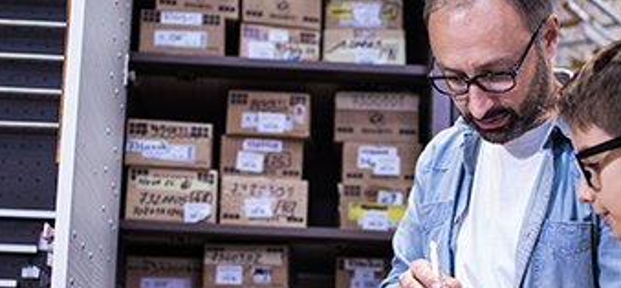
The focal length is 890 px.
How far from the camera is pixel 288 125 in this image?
233cm

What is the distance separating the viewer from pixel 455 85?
164 cm

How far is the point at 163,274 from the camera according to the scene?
2307 millimetres

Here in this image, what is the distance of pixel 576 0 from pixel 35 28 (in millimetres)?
1905

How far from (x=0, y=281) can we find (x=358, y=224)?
0.95 m

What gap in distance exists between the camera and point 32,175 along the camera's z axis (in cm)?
250

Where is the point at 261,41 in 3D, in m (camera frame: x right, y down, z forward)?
(-0.13, -0.27, 2.36)

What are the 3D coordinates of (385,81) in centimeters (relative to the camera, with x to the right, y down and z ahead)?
(20, -17, 235)

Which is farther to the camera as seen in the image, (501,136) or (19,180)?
(19,180)

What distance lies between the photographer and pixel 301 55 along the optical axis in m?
2.35

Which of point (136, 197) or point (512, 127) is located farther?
point (136, 197)

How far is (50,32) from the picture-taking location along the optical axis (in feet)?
8.44

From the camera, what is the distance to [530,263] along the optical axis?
1.53m

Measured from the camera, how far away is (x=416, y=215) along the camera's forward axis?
71.9 inches

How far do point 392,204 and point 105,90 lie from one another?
30.6 inches

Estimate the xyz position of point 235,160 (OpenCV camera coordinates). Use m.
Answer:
(-0.19, 0.04, 2.31)

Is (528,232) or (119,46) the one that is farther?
(119,46)

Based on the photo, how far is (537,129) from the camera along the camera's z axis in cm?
163

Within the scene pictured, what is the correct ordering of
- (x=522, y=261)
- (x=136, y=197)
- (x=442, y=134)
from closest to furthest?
(x=522, y=261) < (x=442, y=134) < (x=136, y=197)

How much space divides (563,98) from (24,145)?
66.4 inches

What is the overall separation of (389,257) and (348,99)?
1.44 feet

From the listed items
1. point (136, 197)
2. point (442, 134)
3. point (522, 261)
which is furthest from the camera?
point (136, 197)

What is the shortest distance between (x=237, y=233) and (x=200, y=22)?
562 millimetres
